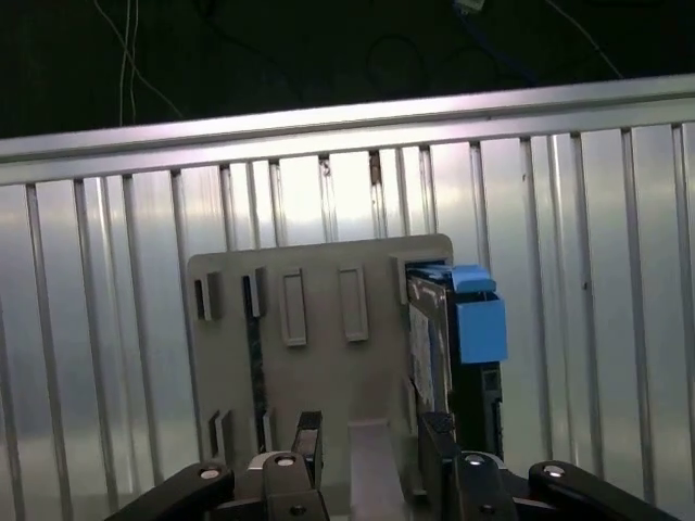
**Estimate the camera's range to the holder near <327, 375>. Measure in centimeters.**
That's 33.7 centimeters.

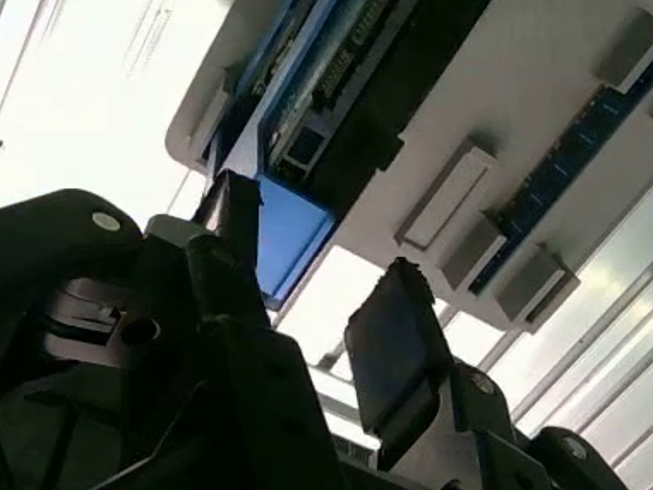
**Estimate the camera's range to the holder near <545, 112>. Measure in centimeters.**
That's 31.7 centimeters.

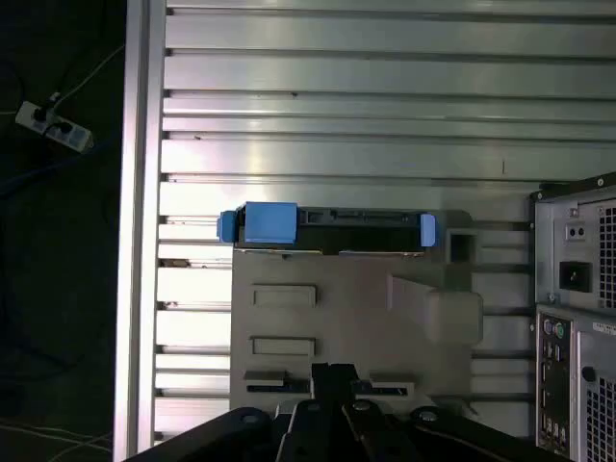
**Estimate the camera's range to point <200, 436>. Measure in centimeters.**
That's 10.0 centimeters.

